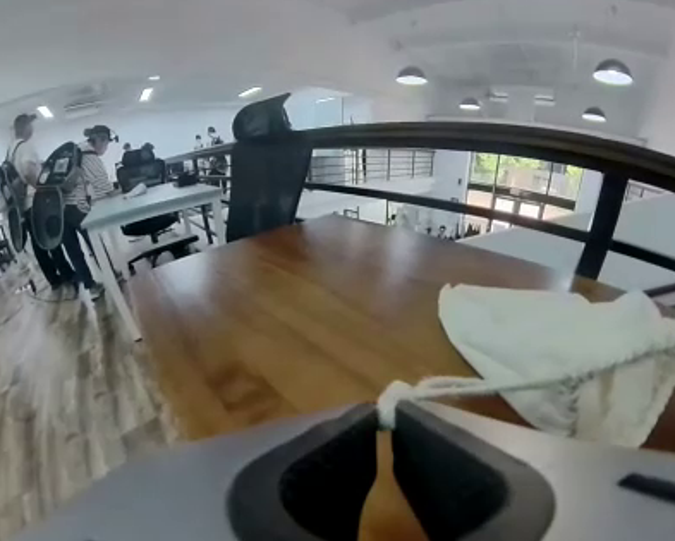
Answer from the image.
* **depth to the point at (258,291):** 41 centimetres.
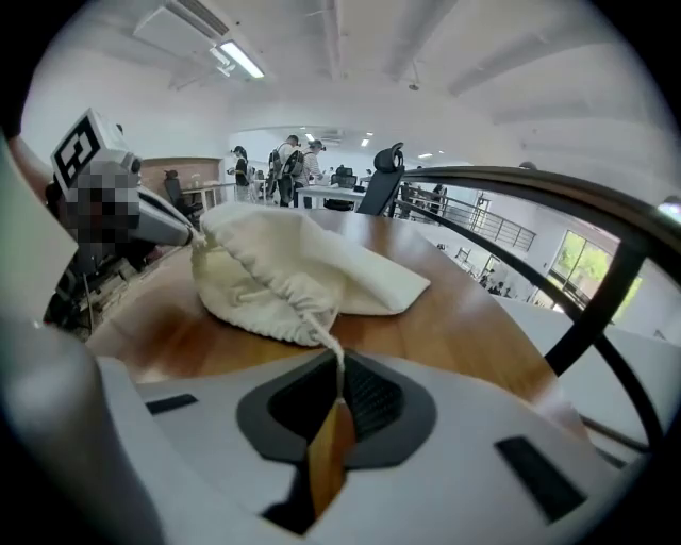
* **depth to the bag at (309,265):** 15 centimetres.
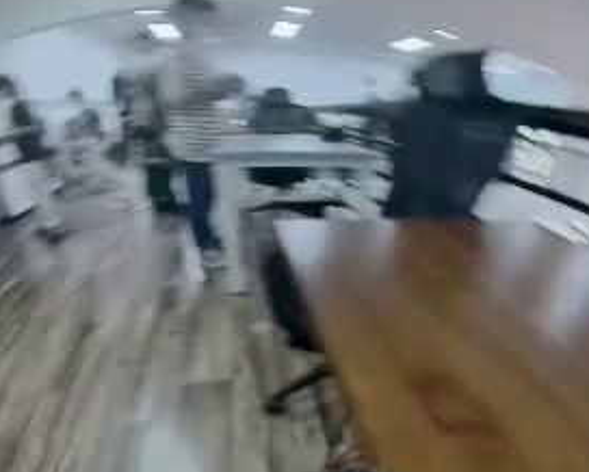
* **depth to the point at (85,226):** 249 centimetres.
